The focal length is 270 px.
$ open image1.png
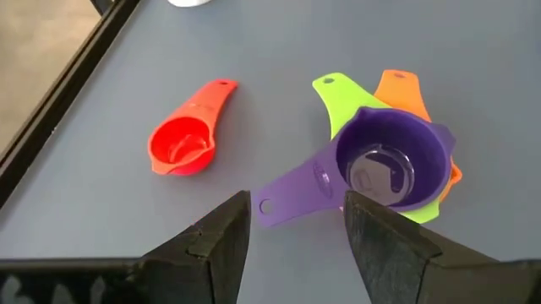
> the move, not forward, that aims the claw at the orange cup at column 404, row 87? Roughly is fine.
right: 103 millimetres / up: 30 millimetres
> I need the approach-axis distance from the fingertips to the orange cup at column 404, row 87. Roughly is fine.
approximately 146 millimetres
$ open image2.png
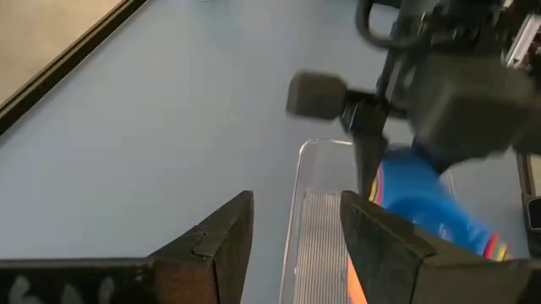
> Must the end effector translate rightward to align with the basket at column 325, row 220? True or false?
true
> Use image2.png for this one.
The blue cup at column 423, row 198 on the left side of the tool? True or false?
false
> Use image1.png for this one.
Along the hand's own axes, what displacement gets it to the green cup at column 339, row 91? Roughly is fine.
right: 47 millimetres / up: 26 millimetres / forward: 147 millimetres
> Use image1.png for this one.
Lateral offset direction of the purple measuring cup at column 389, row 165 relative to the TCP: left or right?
right
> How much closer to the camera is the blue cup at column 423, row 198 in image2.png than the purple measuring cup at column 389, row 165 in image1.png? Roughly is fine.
40 millimetres
